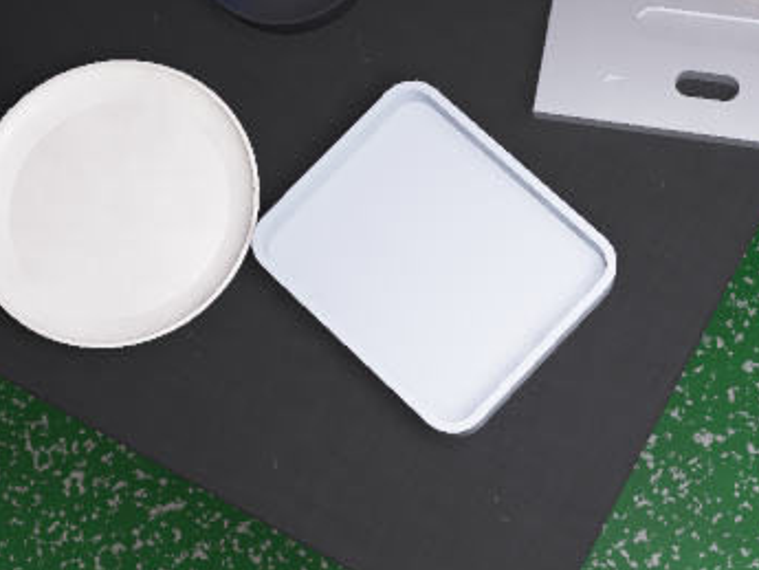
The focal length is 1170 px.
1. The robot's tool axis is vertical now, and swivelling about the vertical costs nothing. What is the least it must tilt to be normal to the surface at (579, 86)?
approx. 0°
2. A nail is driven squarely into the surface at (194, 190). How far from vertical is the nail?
approx. 0°
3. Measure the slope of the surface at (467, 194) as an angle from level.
approx. 0°
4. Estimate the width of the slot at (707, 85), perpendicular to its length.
approx. 1.7 cm
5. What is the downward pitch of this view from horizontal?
approx. 72°
